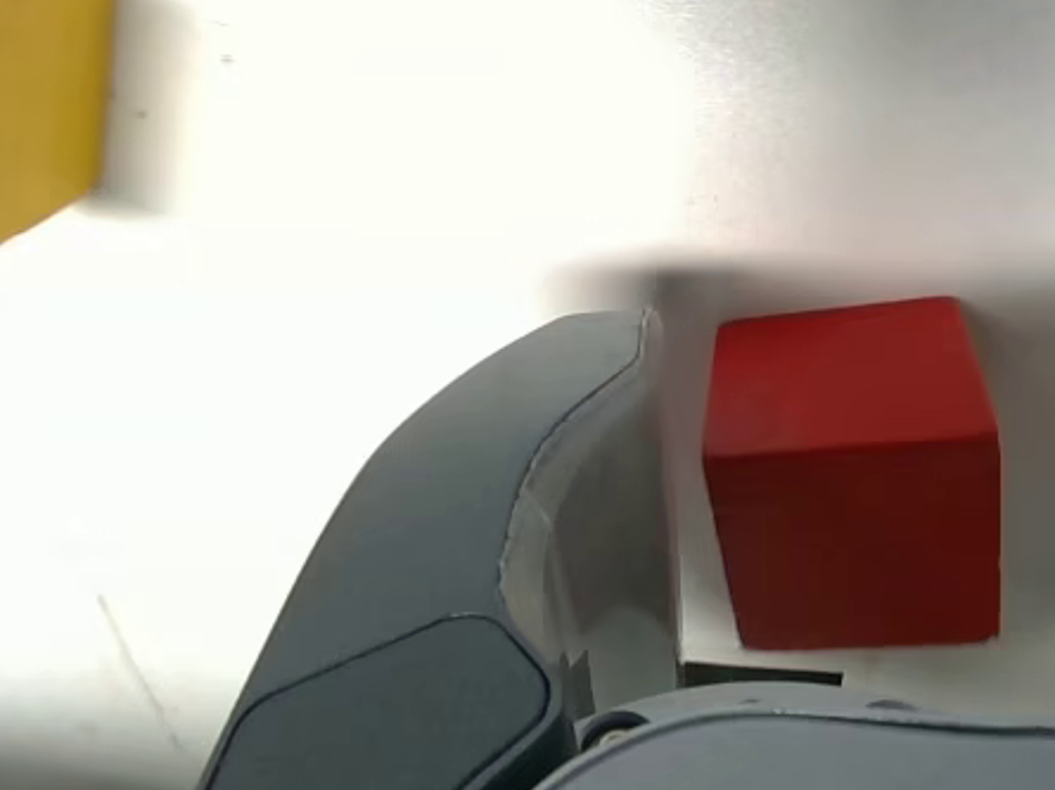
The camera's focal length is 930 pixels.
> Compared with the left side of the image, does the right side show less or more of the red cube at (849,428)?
more
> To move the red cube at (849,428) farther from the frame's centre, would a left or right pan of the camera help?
left
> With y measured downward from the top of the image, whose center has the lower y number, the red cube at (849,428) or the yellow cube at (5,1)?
the yellow cube
